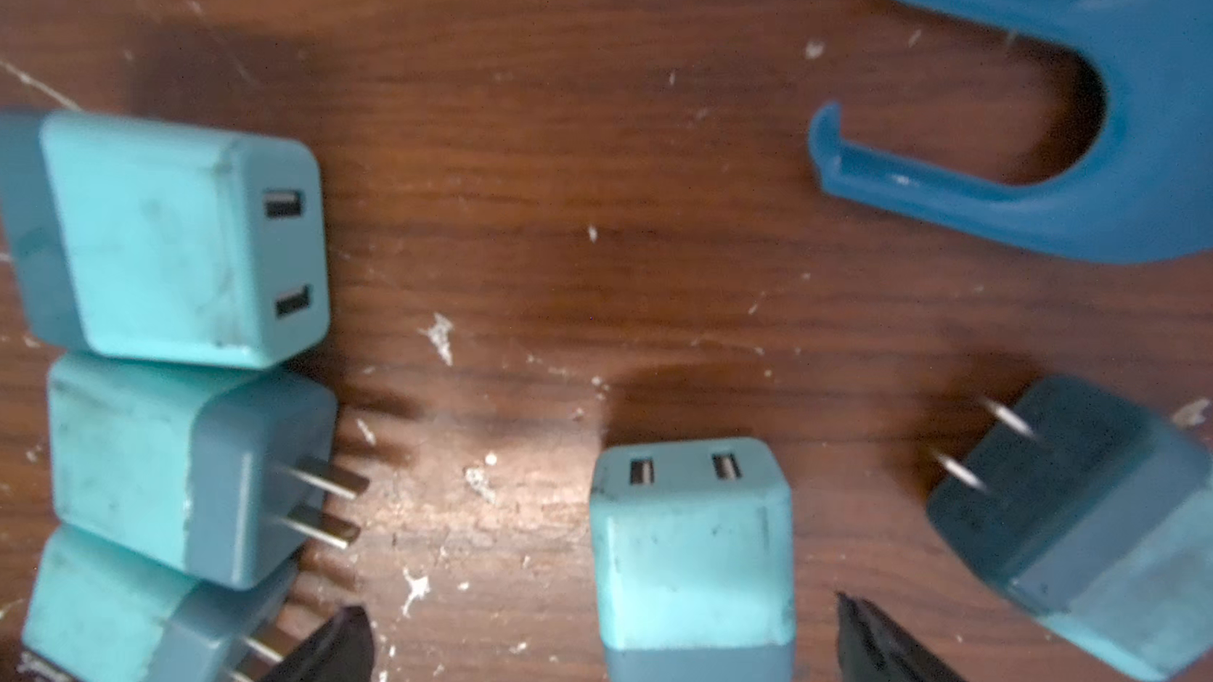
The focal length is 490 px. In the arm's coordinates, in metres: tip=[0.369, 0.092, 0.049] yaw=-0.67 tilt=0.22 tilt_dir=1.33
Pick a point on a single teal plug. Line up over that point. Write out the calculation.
Single teal plug: pixel (690, 569)
Going straight down, the gripper lands at: (586, 618)
Gap right in the picture ≈ 0.021 m
Gap up in the picture ≈ 0.013 m
Picture right, in the arm's axes = (cos(yaw), sin(yaw)) = (cos(-0.67), sin(-0.67)) = (0.784, -0.621)
Picture up, in the arm's axes = (-sin(yaw), cos(yaw)) = (0.621, 0.784)
Move = gap right * picture right + gap up * picture up = 0.021 * (0.784, -0.621) + 0.013 * (0.621, 0.784) = (0.025, -0.003) m
Goal = tip + move = (0.369, 0.092) + (0.025, -0.003) = (0.394, 0.089) m
Distance to move = sqrt(0.025^2 + (-0.003)^2) = 0.025 m
Already lined up (within 0.02 m)? 0.025 >= 0.02, so no
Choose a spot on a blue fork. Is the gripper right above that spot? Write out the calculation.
Blue fork: pixel (1113, 170)
Going straight down, the gripper lands at: (586, 618)
Gap right in the picture ≈ 0.093 m
Gap up in the picture ≈ 0.082 m
Picture right, in the arm's axes = (cos(yaw), sin(yaw)) = (cos(-0.67), sin(-0.67)) = (0.784, -0.621)
Picture up, in the arm's axes = (-sin(yaw), cos(yaw)) = (0.621, 0.784)
Move = gap right * picture right + gap up * picture up = 0.093 * (0.784, -0.621) + 0.082 * (0.621, 0.784) = (0.124, 0.007) m
Goal = tip + move = (0.369, 0.092) + (0.124, 0.007) = (0.493, 0.099) m
Distance to move = sqrt(0.124^2 + 0.007^2) = 0.124 m
Lined up (within 0.02 m)? 0.124 >= 0.02, so no
